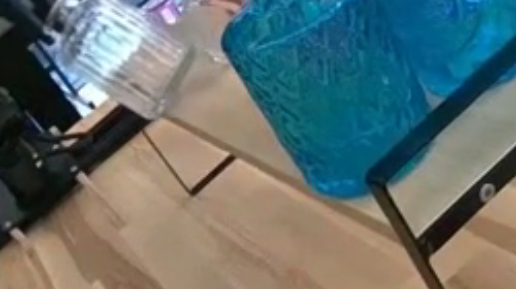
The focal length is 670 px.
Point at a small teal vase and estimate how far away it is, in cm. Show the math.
Location: (316, 60)
Edges: (255, 99), (383, 19)
Size in pixels = sqrt((383 - 255)^2 + (99 - 19)^2) = 151 px
True size: about 5.7 cm
Distance = focal length * true size / size in pixels = 670 * 5.7 / 151 = 25.3 cm
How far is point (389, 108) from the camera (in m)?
0.269
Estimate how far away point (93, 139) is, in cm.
88.8
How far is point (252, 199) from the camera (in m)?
0.609
